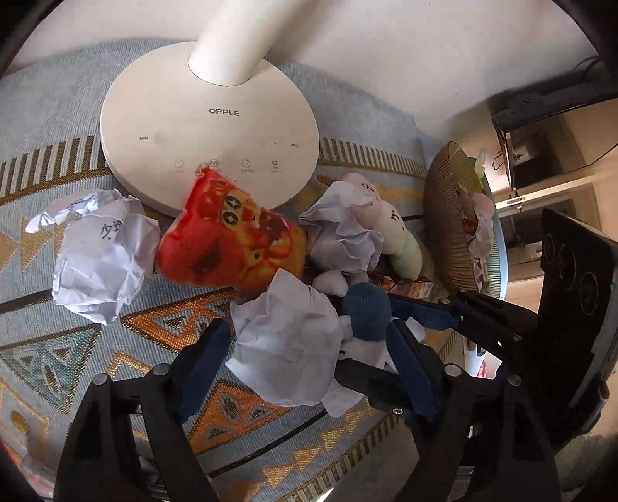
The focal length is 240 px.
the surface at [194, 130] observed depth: 11 centimeters
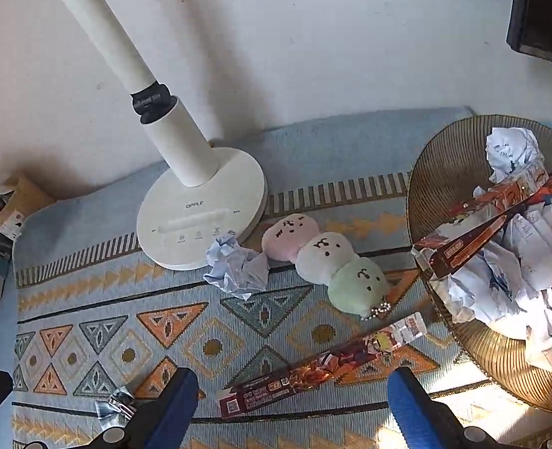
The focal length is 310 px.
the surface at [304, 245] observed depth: 25 centimeters
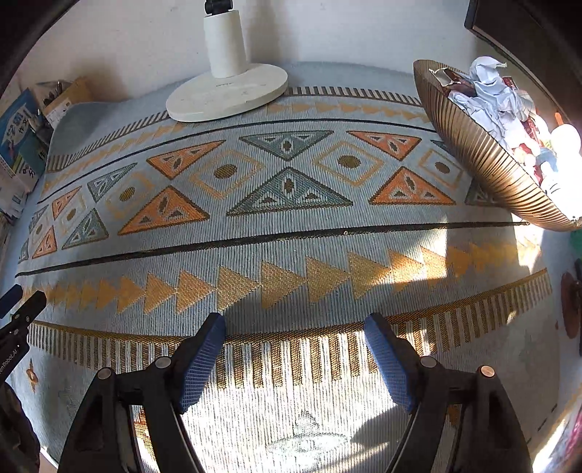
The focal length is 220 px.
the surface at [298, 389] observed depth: 11 centimeters
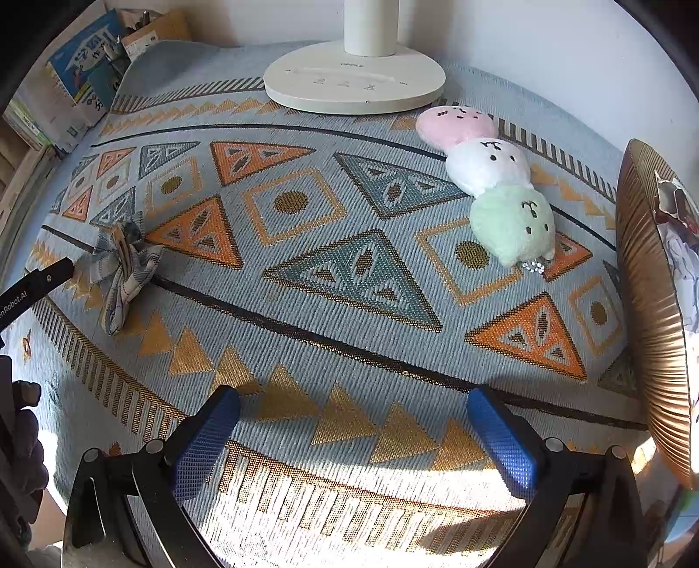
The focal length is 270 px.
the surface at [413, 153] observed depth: 16 centimeters
